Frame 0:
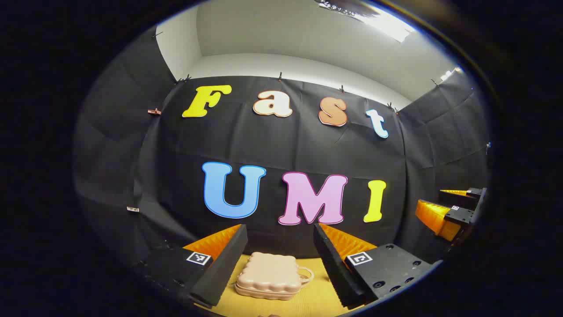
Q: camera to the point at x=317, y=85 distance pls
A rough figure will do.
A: 930 mm
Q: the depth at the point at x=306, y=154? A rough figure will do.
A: 742 mm
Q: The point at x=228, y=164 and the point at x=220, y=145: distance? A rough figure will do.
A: 126 mm
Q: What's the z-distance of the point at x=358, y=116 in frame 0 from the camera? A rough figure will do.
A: 871 mm
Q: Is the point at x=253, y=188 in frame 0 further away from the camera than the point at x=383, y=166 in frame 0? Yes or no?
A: no
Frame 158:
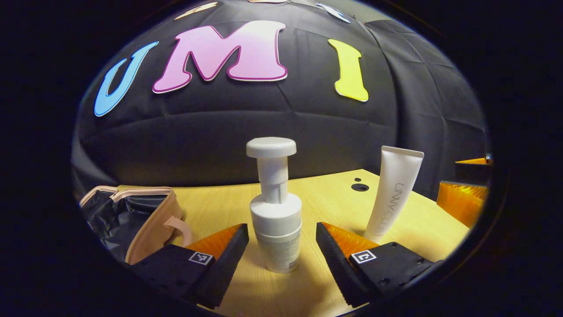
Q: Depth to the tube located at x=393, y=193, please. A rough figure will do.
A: 135 mm
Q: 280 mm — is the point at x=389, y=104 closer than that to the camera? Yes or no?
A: no
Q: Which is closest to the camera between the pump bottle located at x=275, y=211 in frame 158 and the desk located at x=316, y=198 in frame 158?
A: the pump bottle
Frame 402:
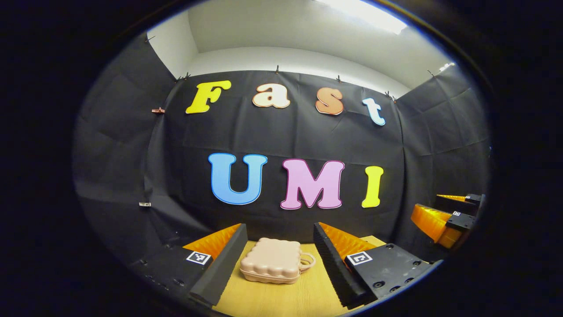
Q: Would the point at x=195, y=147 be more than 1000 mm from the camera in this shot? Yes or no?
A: no
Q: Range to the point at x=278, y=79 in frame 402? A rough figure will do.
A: 880 mm
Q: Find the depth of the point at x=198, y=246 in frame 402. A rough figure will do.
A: 89 mm
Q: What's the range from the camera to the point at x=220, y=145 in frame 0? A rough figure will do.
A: 690 mm
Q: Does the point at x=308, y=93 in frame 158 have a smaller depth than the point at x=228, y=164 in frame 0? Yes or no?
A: yes
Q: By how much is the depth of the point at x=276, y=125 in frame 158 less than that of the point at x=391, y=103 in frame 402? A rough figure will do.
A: 539 mm
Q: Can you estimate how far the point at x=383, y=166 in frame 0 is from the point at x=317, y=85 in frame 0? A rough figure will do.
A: 820 mm
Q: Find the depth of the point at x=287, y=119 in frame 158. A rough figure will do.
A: 370 mm
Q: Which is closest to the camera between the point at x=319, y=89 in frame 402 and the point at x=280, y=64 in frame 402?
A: the point at x=319, y=89 in frame 402
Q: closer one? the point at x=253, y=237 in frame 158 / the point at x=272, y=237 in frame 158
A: the point at x=272, y=237 in frame 158
